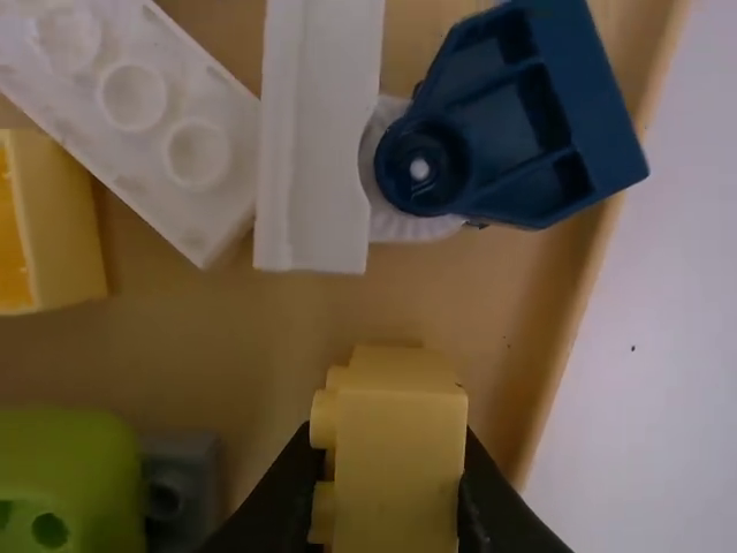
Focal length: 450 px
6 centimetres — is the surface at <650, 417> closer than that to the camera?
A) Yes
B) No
B
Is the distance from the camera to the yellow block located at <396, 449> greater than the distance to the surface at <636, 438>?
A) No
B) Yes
A
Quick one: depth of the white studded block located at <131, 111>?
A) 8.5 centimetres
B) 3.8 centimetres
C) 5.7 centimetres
A
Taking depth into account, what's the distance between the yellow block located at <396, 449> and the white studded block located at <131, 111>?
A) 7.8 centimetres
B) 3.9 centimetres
A
